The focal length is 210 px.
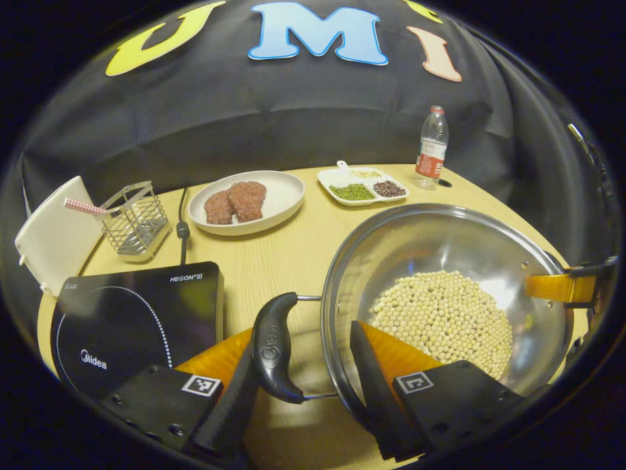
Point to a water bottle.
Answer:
(432, 149)

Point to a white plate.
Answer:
(279,209)

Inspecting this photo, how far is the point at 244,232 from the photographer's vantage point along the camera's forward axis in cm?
28.5

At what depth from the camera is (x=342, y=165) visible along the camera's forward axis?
0.48 metres

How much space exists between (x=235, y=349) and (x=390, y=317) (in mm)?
145

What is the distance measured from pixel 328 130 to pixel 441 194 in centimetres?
31.7

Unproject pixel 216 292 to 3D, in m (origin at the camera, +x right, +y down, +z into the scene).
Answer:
(-0.082, 0.055, 0.157)

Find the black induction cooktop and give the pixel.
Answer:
(135, 320)

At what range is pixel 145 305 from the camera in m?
0.13

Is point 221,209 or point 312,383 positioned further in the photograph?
point 221,209

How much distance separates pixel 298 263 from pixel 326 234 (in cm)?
7.1

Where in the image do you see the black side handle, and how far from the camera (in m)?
[275,346], 0.098 m

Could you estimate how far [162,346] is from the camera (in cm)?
10.6

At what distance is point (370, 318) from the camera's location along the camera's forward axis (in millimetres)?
179

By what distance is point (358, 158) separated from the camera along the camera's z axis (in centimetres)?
52.3

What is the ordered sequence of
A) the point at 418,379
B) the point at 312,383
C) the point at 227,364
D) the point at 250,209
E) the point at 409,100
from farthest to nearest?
the point at 409,100, the point at 250,209, the point at 312,383, the point at 227,364, the point at 418,379

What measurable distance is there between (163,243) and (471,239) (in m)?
0.47

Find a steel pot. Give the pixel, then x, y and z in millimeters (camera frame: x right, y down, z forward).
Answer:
[429,242], at (139, 10, 221)

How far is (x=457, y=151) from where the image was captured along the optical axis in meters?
0.55

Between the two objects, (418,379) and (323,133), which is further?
(323,133)

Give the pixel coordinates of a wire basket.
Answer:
(138,219)

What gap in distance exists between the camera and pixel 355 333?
0.404ft

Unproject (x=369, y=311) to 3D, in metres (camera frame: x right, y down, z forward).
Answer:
(0.055, 0.083, 0.184)
